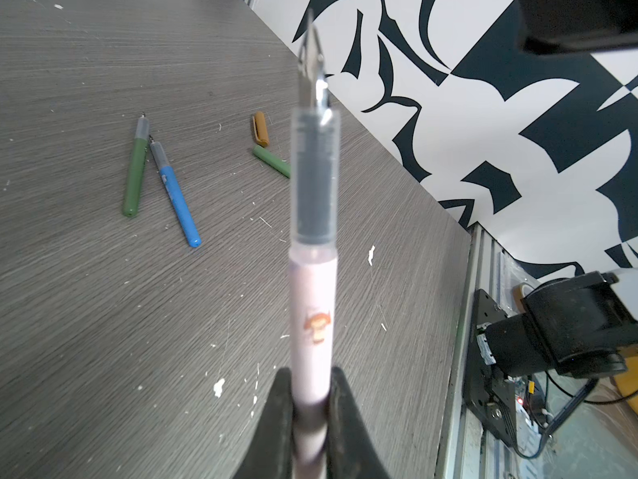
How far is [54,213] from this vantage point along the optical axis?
0.188 m

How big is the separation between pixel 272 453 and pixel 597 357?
36.1 centimetres

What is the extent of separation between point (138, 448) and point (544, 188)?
697 mm

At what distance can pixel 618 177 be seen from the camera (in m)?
0.491

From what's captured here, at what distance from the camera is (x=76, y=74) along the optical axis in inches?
10.11

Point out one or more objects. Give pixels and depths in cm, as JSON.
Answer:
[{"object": "orange-brown cap", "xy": [260, 129], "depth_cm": 36.5}]

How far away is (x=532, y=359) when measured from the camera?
32.8 centimetres

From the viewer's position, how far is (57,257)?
6.94 inches

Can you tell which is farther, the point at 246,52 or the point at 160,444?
the point at 246,52

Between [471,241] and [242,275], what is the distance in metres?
0.515

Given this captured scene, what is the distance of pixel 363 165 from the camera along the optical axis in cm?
49.3

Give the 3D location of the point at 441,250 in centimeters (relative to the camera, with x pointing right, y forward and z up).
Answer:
(21.1, 48.5, -1.7)

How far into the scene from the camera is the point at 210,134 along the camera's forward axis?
0.320 metres

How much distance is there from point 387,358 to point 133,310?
24.1 centimetres

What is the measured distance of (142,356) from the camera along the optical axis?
0.581ft

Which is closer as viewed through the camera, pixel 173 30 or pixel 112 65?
pixel 112 65

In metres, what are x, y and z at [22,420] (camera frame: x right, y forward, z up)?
(-0.155, 0.136, -0.088)

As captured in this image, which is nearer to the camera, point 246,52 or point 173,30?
point 173,30
